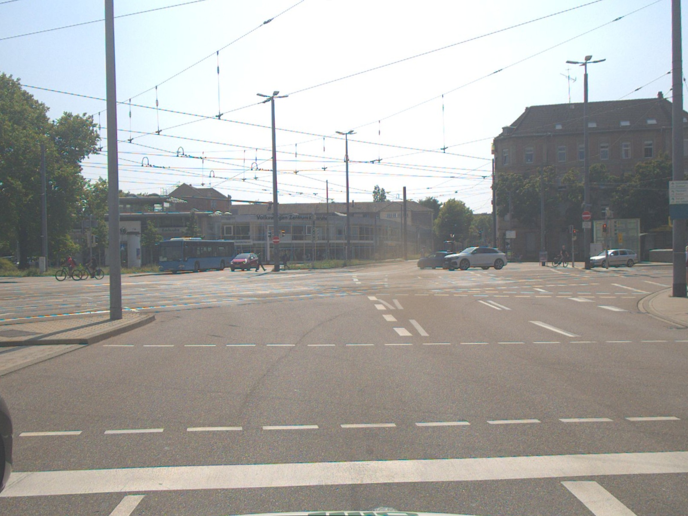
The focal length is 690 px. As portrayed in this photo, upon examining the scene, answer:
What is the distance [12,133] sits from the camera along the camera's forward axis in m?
64.3

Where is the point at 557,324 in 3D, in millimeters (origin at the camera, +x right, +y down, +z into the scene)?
(4849, 1439, 15896)

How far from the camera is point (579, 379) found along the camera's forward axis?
8887 millimetres

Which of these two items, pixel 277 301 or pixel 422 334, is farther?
pixel 277 301

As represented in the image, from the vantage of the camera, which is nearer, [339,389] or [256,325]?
[339,389]

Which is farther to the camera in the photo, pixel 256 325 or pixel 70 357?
pixel 256 325

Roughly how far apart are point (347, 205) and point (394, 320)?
6200cm

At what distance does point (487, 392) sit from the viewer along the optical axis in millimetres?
7871

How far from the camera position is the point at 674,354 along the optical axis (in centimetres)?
1118

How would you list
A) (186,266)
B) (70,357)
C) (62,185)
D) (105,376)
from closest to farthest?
(105,376) → (70,357) → (186,266) → (62,185)

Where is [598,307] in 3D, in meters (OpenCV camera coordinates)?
(7.34, 1.36, 20.27)

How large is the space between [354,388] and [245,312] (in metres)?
10.2

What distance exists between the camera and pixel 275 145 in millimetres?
56800

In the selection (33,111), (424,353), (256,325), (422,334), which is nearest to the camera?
(424,353)

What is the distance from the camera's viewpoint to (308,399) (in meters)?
7.43

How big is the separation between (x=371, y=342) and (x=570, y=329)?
196 inches

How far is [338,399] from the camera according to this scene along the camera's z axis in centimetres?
744

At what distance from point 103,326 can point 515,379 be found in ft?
27.7

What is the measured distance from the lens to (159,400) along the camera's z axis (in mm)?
7348

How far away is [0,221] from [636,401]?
6704cm

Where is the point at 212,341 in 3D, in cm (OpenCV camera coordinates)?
(-235, 143, 1238)

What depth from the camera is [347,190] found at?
78240 millimetres

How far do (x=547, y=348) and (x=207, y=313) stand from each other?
939 centimetres
